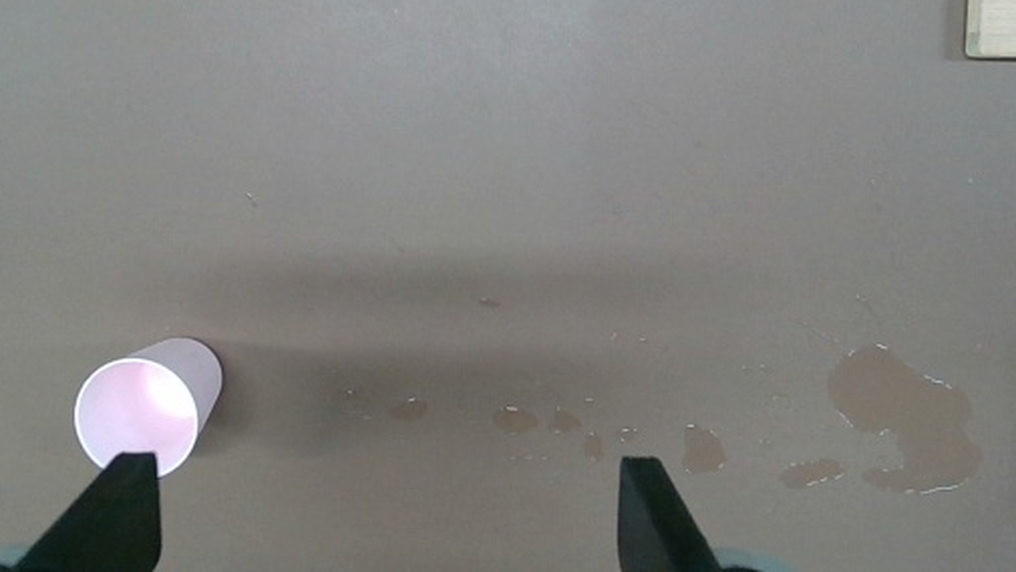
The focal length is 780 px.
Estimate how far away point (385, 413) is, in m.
0.56
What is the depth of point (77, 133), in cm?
54.2
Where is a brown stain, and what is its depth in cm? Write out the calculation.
Pixel: (882, 395)
Edge pixels: (877, 345), (937, 490)
Apparent span = √((937 − 877)² + (490 − 345)²) = 157 px
True span ≈ 11.5 cm
Distance from the camera = focal length × true span / apparent span = 780 × 11.5 / 157 = 57.1 cm
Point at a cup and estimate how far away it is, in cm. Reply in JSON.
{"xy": [143, 401], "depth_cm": 53.2}
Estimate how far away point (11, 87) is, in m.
0.54
